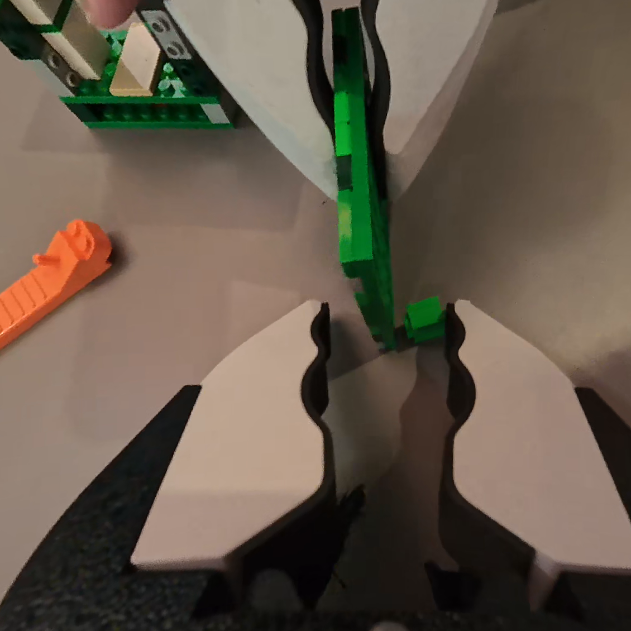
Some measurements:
From the viewpoint of this photo, the surface at column 502, row 419 is 8.0 centimeters away.
The direct distance between the surface at column 103, row 60 and the surface at column 377, row 630 works out to 21.3 centimeters.
The surface at column 484, row 161 lies at a distance from the surface at column 397, row 304 of about 6.3 centimeters.
Looking through the camera, the surface at column 151, row 486 is about 7.6 centimeters away.
Of the surface at column 377, row 630 and the surface at column 484, row 161, the more distant from the viewpoint is the surface at column 484, row 161.
